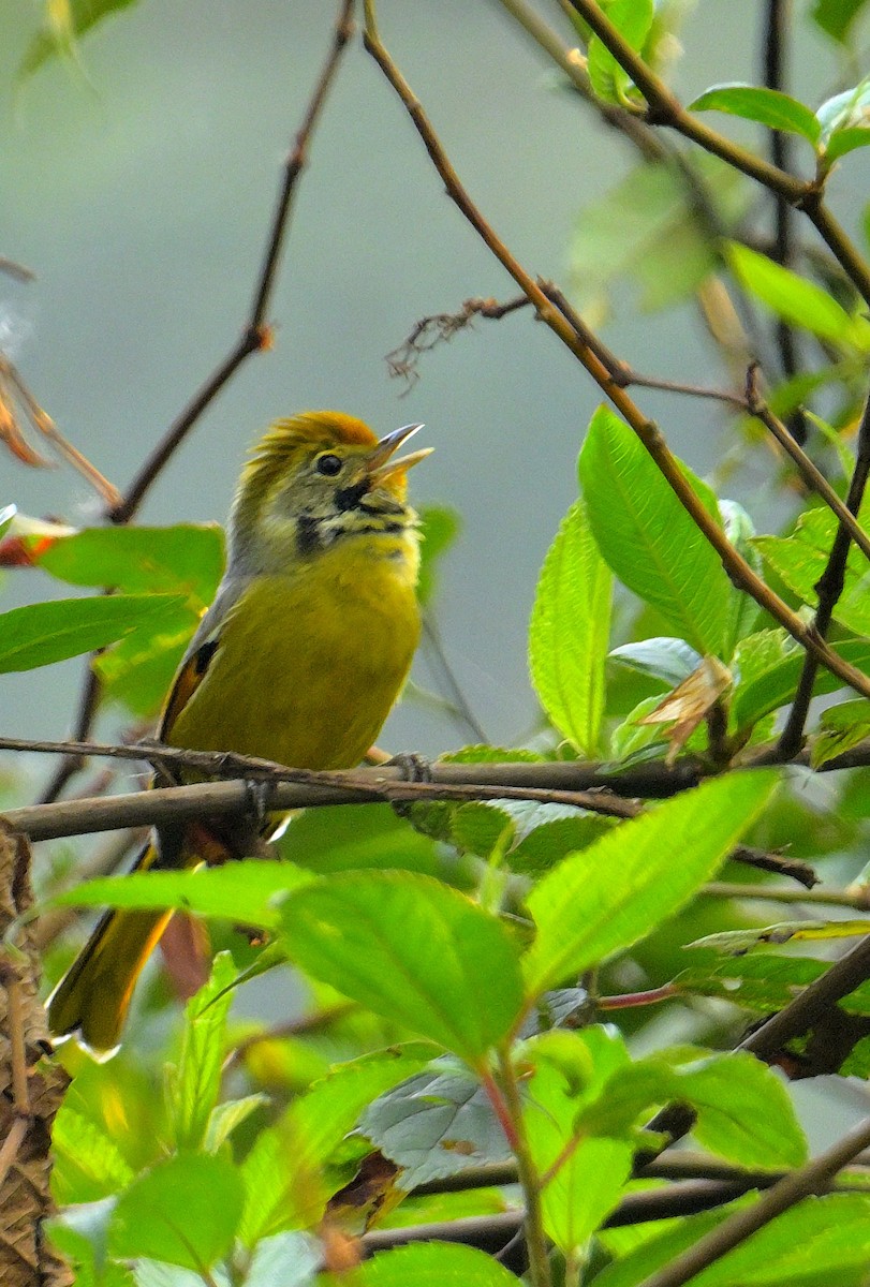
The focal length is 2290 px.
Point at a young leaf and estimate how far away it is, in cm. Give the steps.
Position in the image: (573, 632)
Endpoints: (575, 745), (578, 501)
Size in the image = sqrt((578 - 575)^2 + (745 - 501)^2) = 244 px
Actual size: about 6.2 cm
Depth = focal length * actual size / size in the image = 2290 * 6.2 / 244 = 58.2 cm
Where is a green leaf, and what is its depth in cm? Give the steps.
Position in the image: (195, 890)
Endpoints: (52, 901), (309, 881)
Size in the image = sqrt((309 - 52)^2 + (901 - 881)^2) = 258 px
Actual size: about 5.1 cm
Depth = focal length * actual size / size in the image = 2290 * 5.1 / 258 = 45.3 cm
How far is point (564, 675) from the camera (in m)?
0.586
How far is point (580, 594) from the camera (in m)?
0.586
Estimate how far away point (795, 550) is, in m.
0.543
